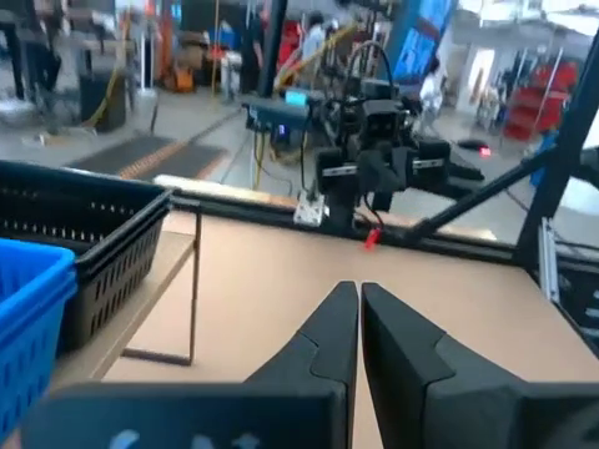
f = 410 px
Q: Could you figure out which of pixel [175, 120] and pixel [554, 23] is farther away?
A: Looks like pixel [175, 120].
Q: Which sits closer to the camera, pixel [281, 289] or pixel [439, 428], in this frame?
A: Pixel [439, 428] is closer to the camera.
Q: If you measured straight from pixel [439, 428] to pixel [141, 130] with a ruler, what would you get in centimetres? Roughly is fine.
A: 430 cm or so.
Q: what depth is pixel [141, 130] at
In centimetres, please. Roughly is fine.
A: About 397 cm.
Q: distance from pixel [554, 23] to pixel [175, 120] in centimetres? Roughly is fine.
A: 370 cm or so.
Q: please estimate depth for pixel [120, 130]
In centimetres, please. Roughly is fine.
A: 389 cm from the camera.
